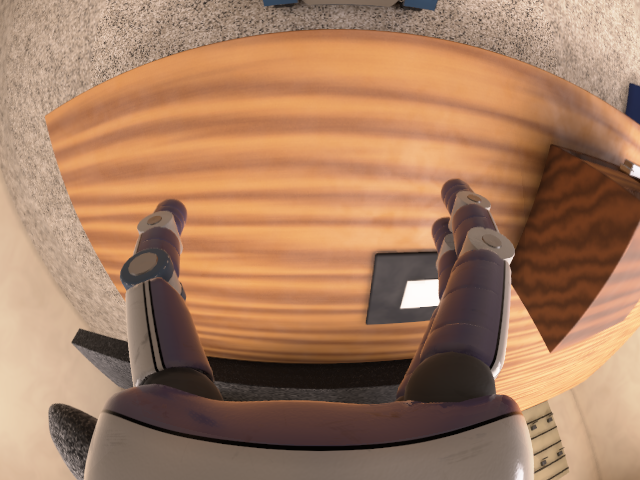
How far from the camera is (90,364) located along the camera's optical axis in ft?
6.012

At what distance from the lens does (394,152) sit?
253mm

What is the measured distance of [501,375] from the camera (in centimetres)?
62.2

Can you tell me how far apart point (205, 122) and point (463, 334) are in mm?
279

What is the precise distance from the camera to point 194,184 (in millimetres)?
276

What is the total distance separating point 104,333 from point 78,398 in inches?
33.07

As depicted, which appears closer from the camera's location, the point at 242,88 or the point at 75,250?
the point at 242,88

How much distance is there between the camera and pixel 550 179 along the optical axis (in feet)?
0.774

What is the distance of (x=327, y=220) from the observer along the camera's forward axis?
0.303m

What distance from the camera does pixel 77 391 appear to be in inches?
60.13

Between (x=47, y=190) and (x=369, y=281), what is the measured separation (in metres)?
2.032

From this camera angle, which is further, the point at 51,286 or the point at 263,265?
the point at 51,286

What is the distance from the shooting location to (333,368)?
0.491 metres

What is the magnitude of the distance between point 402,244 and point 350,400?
39.0cm

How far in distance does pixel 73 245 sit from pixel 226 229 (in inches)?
76.22

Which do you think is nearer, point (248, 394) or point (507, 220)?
point (507, 220)

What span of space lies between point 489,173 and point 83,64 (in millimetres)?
1567

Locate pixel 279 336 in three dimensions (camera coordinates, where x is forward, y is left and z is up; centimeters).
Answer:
(44.5, 7.3, -17.4)

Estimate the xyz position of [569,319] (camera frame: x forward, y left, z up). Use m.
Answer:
(0.199, -0.297, -0.095)

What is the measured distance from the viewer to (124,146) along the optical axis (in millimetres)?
242

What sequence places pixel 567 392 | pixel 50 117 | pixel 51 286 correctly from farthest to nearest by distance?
pixel 567 392, pixel 51 286, pixel 50 117

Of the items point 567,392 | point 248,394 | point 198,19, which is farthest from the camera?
point 567,392

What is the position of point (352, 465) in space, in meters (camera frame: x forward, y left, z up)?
(0.022, -0.004, -0.026)
